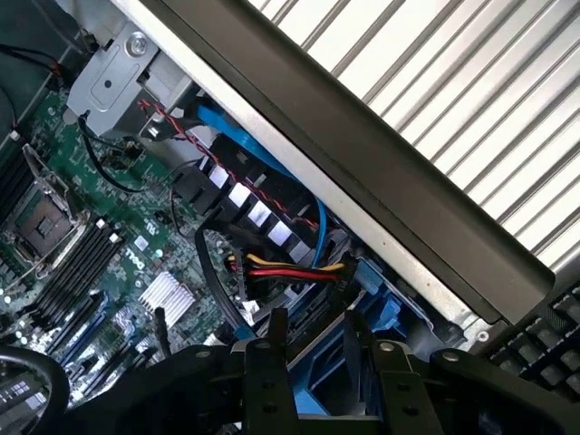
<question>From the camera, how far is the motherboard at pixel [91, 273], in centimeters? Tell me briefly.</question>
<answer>Looking through the camera, the motherboard at pixel [91, 273] is about 37.9 cm away.</answer>
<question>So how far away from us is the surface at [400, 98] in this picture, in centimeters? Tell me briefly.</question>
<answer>The camera sees the surface at [400, 98] at a depth of 33.2 cm.</answer>
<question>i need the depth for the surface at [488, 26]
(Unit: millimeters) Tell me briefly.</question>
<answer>The camera is separated from the surface at [488, 26] by 314 mm.</answer>
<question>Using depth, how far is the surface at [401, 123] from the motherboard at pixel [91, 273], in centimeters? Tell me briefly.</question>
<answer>The distance separating the surface at [401, 123] and the motherboard at pixel [91, 273] is roughly 35.3 cm.</answer>
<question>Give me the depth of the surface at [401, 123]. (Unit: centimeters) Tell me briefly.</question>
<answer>The surface at [401, 123] has a depth from the camera of 33.4 cm.</answer>
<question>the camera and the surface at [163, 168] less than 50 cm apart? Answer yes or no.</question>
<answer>yes</answer>
